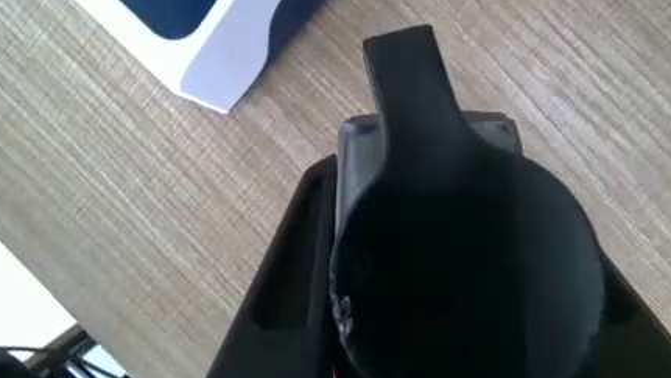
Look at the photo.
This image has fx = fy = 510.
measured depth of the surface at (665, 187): 179 millimetres
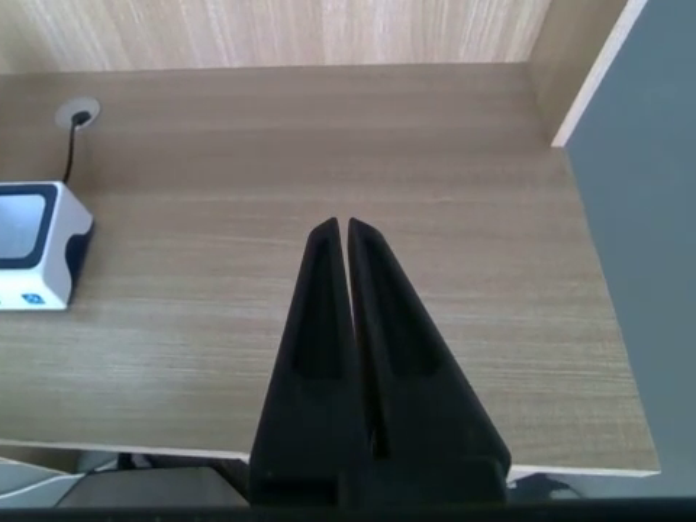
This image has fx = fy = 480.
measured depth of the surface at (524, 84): 598 millimetres
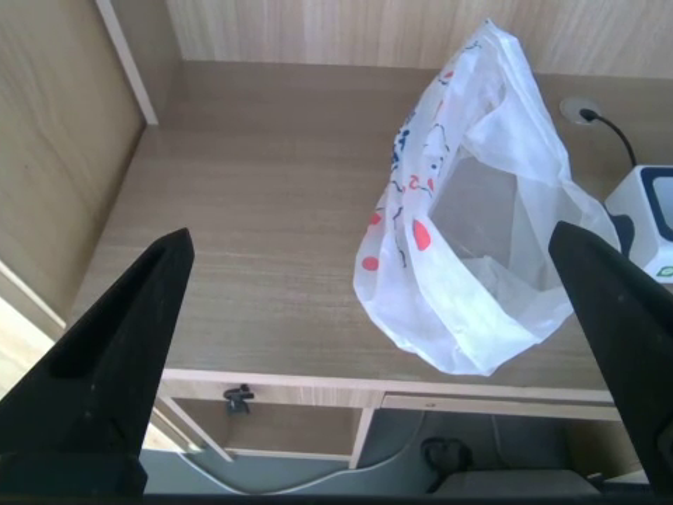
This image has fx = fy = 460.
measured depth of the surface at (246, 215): 520 millimetres
